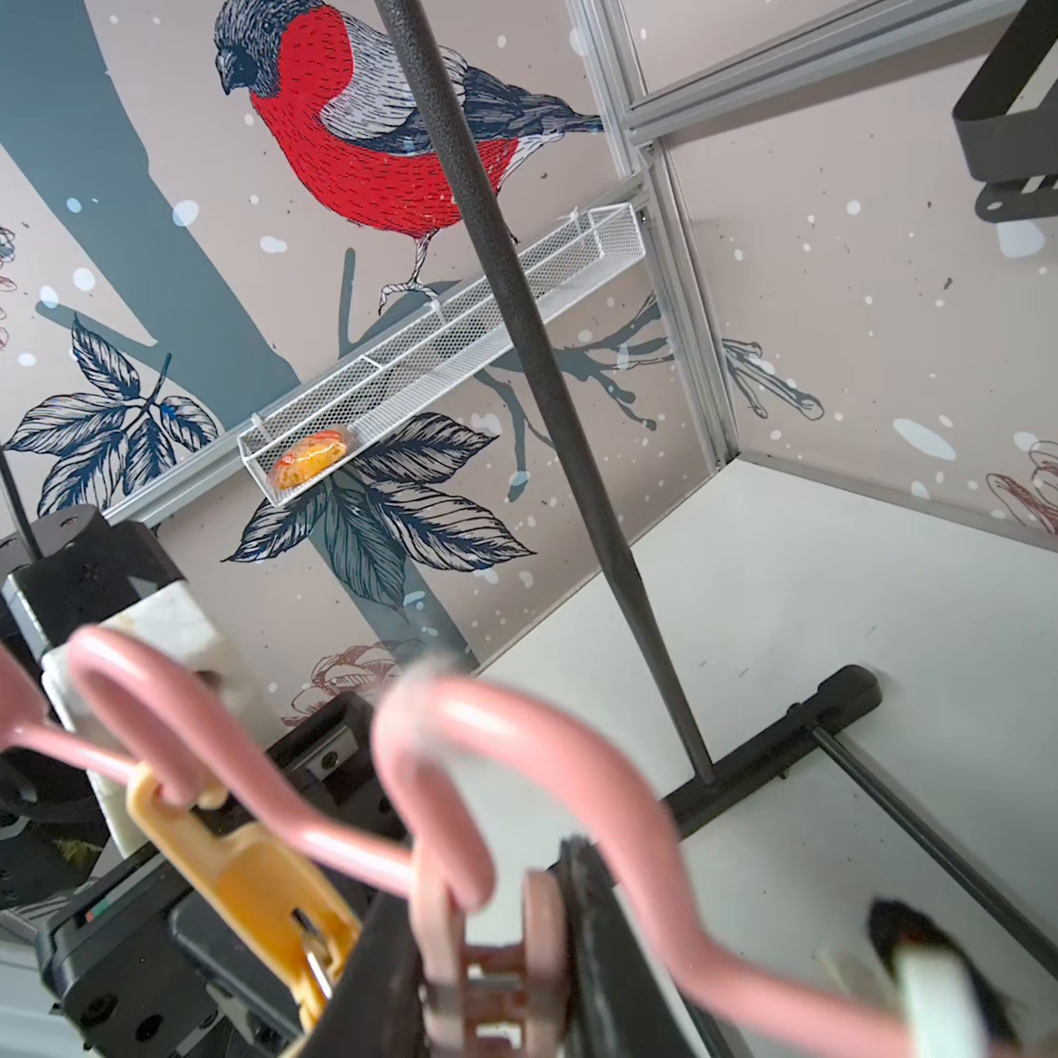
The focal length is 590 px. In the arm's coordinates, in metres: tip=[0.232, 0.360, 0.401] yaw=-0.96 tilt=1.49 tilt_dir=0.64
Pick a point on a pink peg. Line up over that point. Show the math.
Pink peg: at (544, 962)
Where the gripper would land: (493, 862)
Offset right in the image ≈ 0.009 m
Offset up in the image ≈ -0.016 m
Image right, in the arm's axes = (cos(yaw), sin(yaw)) = (cos(-0.96), sin(-0.96)) = (0.574, -0.819)
Image up, in the arm's axes = (-sin(yaw), cos(yaw)) = (0.819, 0.574)
Move = offset right * image right + offset up * image up = 0.009 * (0.574, -0.819) + (-0.016) * (0.819, 0.574) = (-0.008, -0.017) m
Goal = tip + move = (0.232, 0.360) + (-0.008, -0.017) = (0.224, 0.343) m
Length of the move = sqrt((-0.008)^2 + (-0.017)^2) = 0.019 m
Lined up before moving (within 0.02 m)? 0.019 < 0.02, so yes
